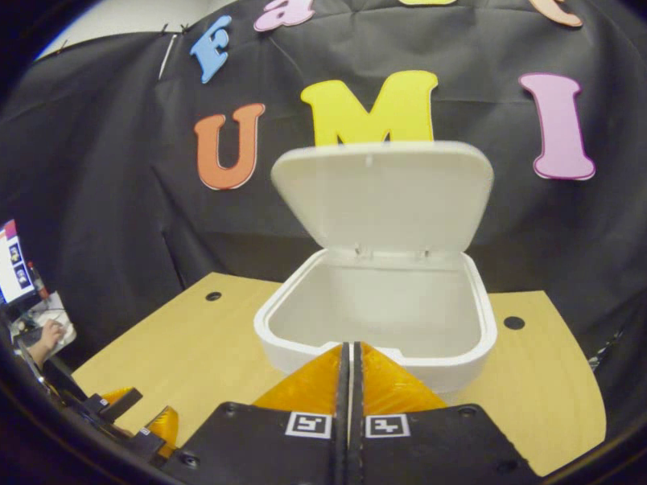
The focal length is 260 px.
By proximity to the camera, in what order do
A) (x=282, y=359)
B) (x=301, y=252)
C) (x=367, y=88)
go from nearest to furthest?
(x=282, y=359)
(x=367, y=88)
(x=301, y=252)

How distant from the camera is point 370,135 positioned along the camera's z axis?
56.3cm

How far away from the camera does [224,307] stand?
702 millimetres

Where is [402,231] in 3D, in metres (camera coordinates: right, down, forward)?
(0.084, -0.013, 0.262)

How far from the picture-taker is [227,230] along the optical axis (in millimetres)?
843

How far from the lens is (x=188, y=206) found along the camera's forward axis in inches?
34.11

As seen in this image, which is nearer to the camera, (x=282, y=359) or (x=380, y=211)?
(x=282, y=359)

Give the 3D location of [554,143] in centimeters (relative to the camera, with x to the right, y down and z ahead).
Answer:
(49.5, -24.5, 34.6)

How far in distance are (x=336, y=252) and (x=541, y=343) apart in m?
0.507

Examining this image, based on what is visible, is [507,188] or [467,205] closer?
[467,205]

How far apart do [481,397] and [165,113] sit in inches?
55.59

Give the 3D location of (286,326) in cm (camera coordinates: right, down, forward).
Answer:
(-4.0, 9.7, 24.9)

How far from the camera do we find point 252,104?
0.660 meters

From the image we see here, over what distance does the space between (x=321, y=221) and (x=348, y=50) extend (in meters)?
0.589

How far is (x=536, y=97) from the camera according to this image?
1.071 feet

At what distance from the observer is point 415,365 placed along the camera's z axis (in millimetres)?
145

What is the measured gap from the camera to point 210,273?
0.965 metres

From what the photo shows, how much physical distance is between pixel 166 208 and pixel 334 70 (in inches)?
33.65

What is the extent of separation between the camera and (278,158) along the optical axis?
2.253ft

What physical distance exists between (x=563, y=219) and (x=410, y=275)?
47.9 centimetres

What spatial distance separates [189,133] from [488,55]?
0.988m

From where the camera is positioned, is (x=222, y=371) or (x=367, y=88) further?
(x=367, y=88)

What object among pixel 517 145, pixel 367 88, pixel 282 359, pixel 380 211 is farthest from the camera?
pixel 367 88
